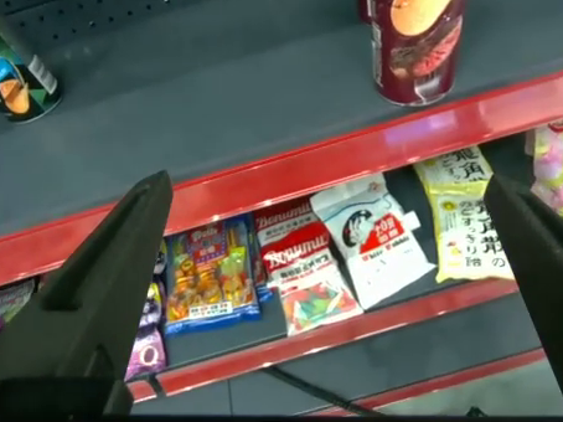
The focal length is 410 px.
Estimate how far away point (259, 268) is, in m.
0.723
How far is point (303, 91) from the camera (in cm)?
36.2
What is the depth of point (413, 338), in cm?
100.0
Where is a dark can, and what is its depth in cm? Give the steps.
Location: (418, 0)
Opposite edges: (373, 40), (459, 40)
Size in pixels = 459 - 373 = 86 px
True size ~ 5.9 cm
Distance from the camera = focal length * true size / size in pixels = 410 * 5.9 / 86 = 28.1 cm
